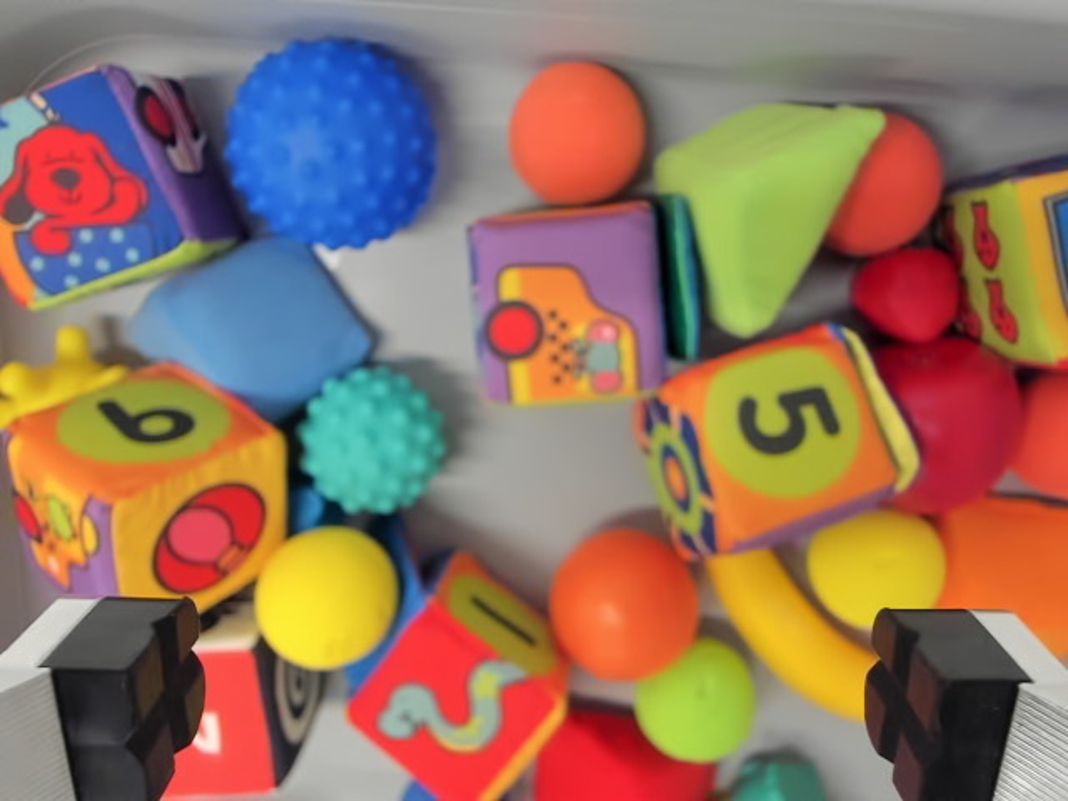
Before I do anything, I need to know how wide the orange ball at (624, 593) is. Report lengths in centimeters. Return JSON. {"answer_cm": 6.8}
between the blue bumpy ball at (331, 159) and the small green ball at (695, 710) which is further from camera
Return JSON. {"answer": "small green ball"}
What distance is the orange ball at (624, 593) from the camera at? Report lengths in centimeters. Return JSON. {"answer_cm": 38.6}
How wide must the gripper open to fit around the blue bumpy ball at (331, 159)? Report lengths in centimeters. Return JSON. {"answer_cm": 8.2}
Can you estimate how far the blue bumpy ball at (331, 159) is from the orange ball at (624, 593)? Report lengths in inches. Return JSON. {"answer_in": 8.8}
